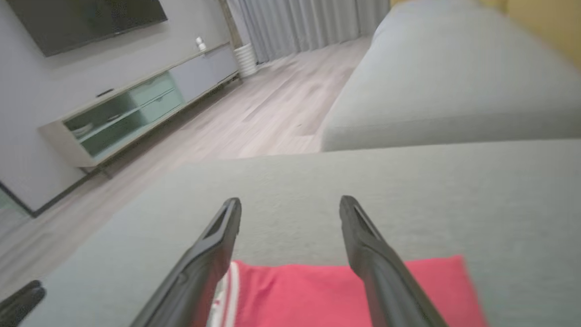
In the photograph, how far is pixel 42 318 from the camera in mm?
325

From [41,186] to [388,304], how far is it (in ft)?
7.94

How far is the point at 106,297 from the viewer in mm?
311

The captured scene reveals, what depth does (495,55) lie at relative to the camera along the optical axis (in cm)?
63.4

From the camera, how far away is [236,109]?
231.4cm

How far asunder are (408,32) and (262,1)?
319.3 cm

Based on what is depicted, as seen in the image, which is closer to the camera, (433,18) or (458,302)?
(458,302)

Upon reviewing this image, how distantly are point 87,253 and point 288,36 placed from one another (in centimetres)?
393.9

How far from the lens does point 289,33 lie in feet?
12.32

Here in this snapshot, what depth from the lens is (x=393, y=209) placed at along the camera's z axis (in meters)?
0.28

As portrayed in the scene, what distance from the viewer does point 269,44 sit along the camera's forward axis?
3.96 m

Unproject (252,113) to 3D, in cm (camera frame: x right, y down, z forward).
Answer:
(-30.8, -40.2, 204.3)

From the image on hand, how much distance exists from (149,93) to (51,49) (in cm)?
68.0

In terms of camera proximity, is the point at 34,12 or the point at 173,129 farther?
the point at 173,129

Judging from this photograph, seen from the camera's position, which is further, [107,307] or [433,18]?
[433,18]

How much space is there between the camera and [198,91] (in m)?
2.56

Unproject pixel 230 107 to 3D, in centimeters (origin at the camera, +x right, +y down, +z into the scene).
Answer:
(-58.7, -54.4, 244.3)
